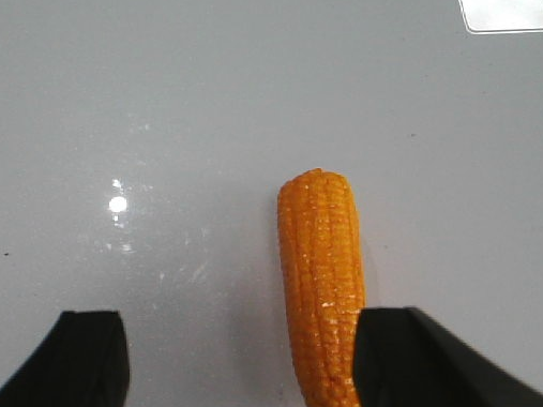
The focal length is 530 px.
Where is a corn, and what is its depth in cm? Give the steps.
Position in the image: (318, 214)
Edges: (286, 306), (364, 298)
Span in pixels = sqrt((364 - 286)^2 + (306 - 298)^2) = 78 px
Physical span ≈ 3.9 cm
Distance = focal length * physical span / span in pixels = 530 * 3.9 / 78 = 26.5 cm
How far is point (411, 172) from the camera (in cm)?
33.8
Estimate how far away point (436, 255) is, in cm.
31.1
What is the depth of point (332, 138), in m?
0.354
